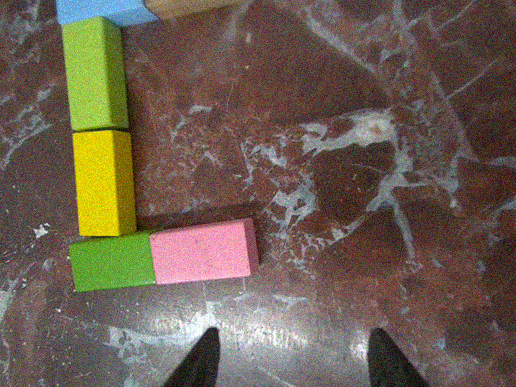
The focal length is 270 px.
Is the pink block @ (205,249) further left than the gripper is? yes
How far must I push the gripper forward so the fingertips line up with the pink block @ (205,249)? about 2.3 in
